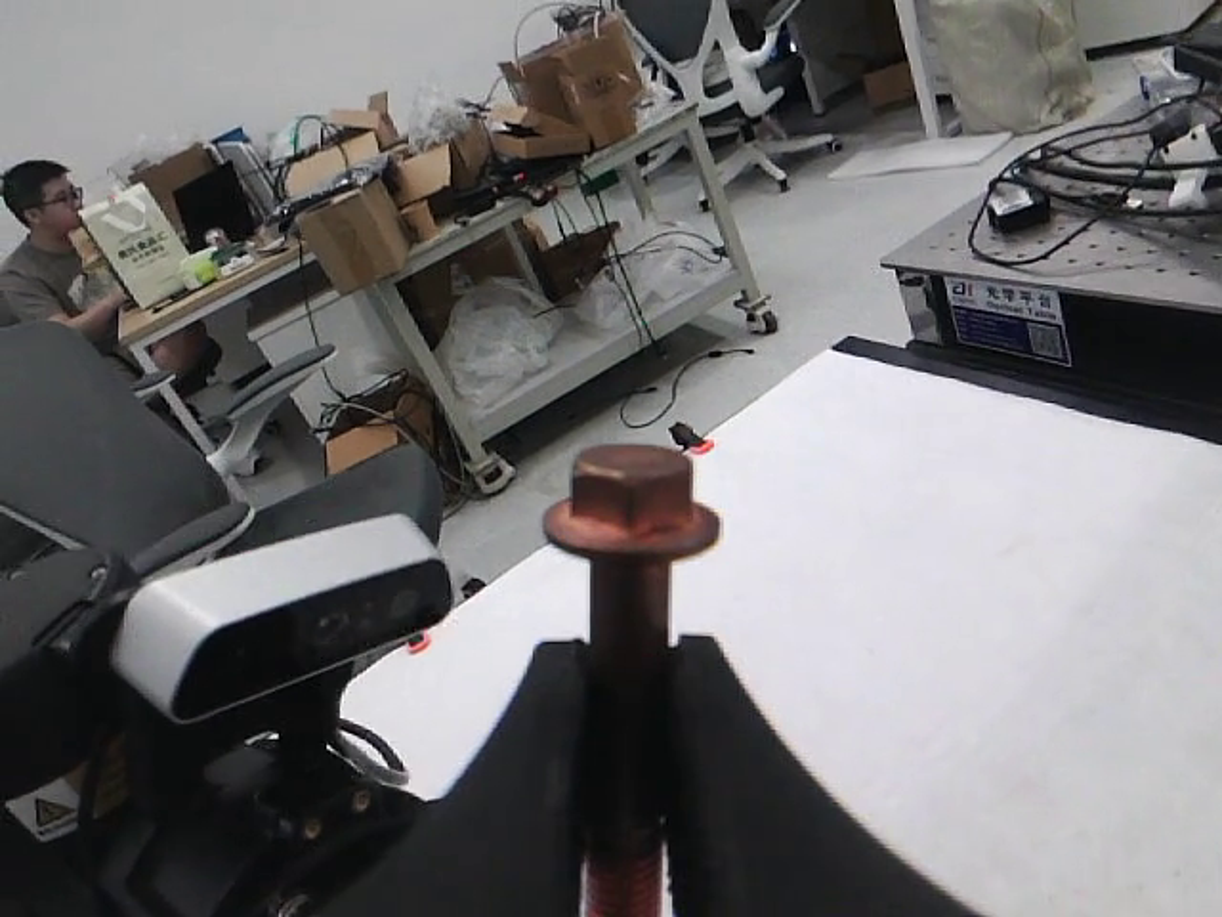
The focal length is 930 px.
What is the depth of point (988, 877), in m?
0.419
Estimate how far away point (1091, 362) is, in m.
0.729
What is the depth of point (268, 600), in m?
0.201
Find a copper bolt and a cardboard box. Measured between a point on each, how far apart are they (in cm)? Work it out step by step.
Copper bolt: at (631, 520), depth: about 9.4 cm
Cardboard box: at (354, 234), depth: about 211.3 cm
Gap in the image plane: about 73.4 cm
Depth gap = 211.3 - 9.4 = 201.9 cm
Total distance = sqrt(gap in the image plane^2 + depth gap^2) = sqrt(73.4^2 + 201.9^2) = 214.8 cm
